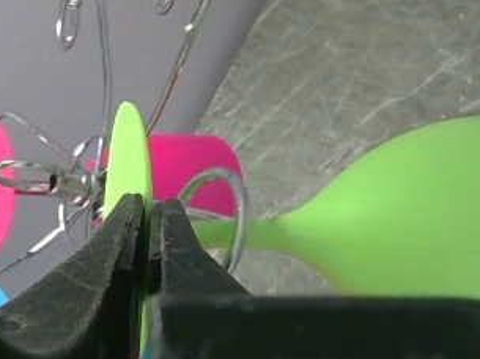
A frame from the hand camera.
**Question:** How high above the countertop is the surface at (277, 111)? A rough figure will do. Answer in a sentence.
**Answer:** It's 0 cm up.

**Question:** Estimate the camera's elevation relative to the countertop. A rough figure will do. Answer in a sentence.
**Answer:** The camera is at 45 cm.

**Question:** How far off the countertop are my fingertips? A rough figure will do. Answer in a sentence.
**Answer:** The tips are 37 cm up.

